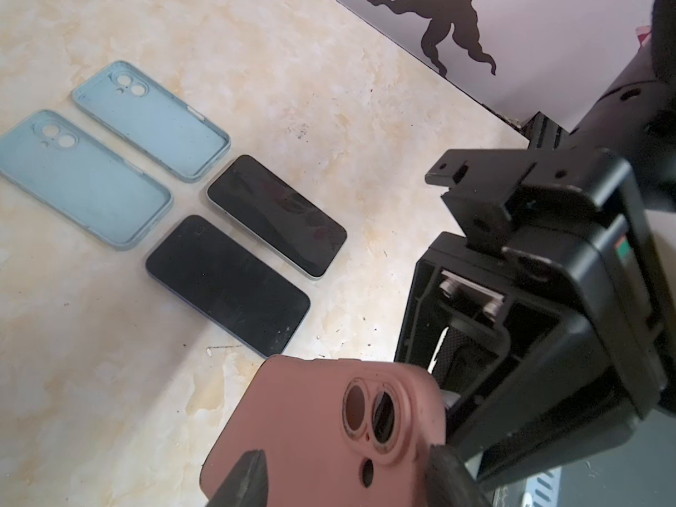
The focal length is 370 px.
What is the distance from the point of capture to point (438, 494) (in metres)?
0.083

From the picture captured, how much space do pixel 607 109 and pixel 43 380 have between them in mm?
387

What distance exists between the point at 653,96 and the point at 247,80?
445mm

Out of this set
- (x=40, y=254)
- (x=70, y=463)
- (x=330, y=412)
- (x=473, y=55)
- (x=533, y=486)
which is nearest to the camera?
(x=330, y=412)

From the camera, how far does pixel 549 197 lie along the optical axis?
97 millimetres

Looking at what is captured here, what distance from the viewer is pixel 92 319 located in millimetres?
317

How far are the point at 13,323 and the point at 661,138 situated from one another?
1.353 ft

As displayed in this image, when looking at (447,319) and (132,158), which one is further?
(132,158)

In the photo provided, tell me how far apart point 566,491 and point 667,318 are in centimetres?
37.7

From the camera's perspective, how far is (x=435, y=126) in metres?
0.559

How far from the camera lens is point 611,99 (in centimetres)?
14.1

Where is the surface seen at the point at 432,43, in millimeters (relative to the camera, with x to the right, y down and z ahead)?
(167, -347, 666)

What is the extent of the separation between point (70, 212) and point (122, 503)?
0.235 metres

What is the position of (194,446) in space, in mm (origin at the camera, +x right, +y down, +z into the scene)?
(-116, 146, 301)

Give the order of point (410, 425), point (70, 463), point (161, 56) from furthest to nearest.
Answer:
point (161, 56), point (70, 463), point (410, 425)

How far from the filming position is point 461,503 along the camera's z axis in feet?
0.238

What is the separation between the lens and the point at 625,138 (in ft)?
0.408

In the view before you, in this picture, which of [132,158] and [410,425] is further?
[132,158]

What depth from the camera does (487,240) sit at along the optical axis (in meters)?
0.121

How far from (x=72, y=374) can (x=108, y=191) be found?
0.527 ft

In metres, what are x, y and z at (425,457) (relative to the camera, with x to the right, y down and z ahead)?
(0.024, 0.052, 0.099)

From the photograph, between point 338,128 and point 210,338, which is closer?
point 210,338

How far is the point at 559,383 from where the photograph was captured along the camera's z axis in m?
0.101
